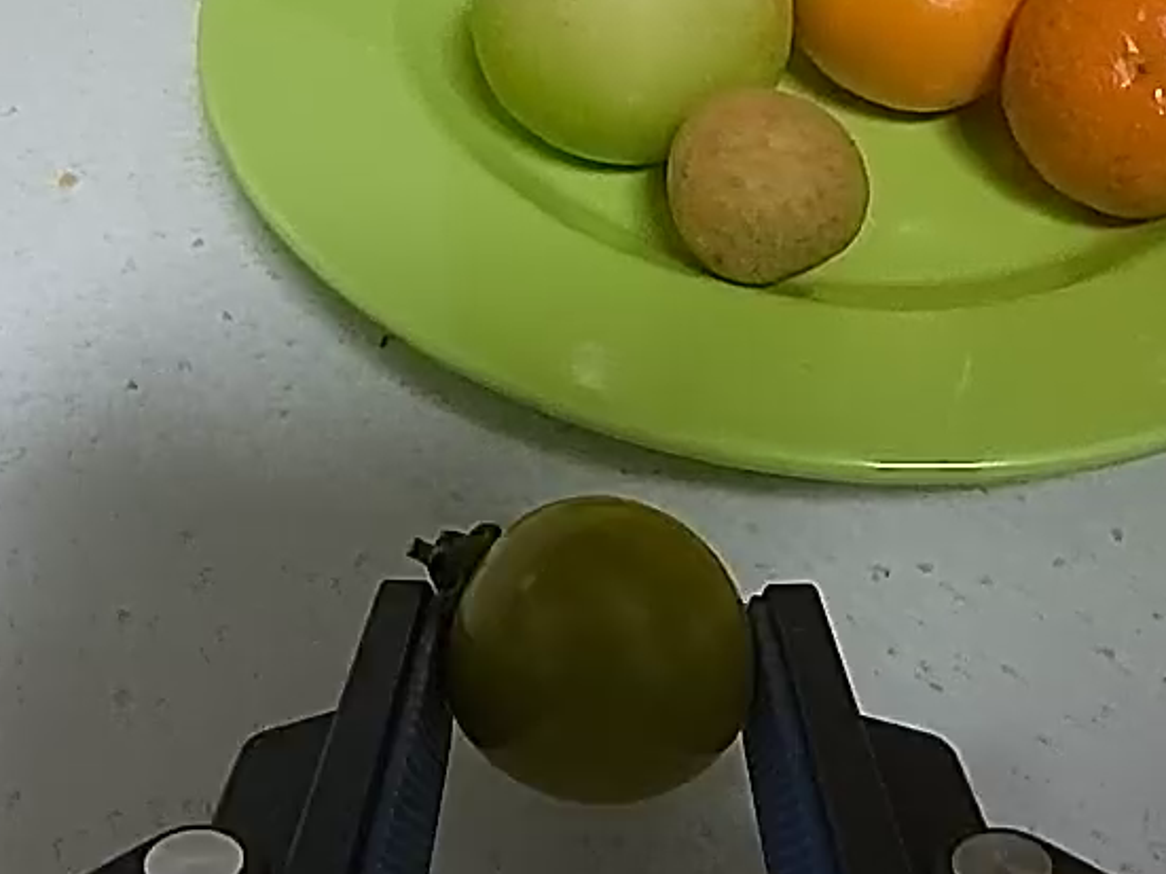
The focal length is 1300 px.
Assuming x increases rightward, does the green plate at x=991, y=329 have a smaller x-coordinate than the image's centre pixel? Format: JSON
=> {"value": "no"}
If the hand sits mid-frame, which side of it, right or left, has more room to spare because of the green plate at x=991, y=329? Format: JSON
=> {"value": "left"}
